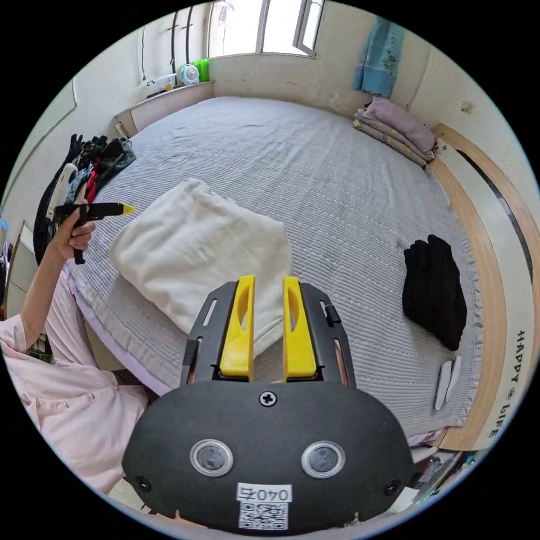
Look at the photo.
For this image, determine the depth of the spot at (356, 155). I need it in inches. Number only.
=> 20.4
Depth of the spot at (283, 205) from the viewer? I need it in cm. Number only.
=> 35.0
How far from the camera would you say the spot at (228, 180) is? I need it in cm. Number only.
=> 37.6
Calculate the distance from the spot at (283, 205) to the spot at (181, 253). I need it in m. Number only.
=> 0.248
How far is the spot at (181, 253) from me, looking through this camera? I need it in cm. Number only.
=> 22.8
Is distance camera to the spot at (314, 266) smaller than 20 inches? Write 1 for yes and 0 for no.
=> 1
